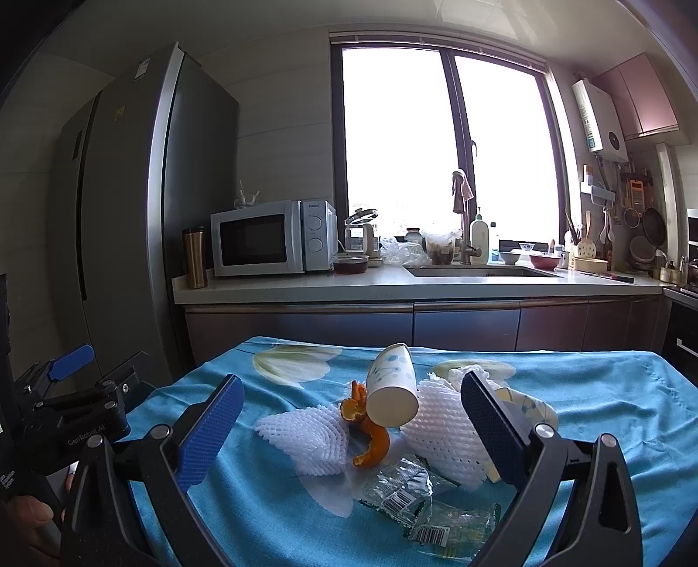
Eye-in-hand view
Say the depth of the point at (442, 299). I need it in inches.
27.6 in
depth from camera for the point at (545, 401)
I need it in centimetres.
27.9 cm
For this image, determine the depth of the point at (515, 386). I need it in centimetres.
32.6 cm
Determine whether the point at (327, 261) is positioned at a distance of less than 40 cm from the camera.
Nope
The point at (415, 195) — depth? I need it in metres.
1.262 m
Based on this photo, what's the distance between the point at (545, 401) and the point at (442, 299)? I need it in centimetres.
44.5 cm
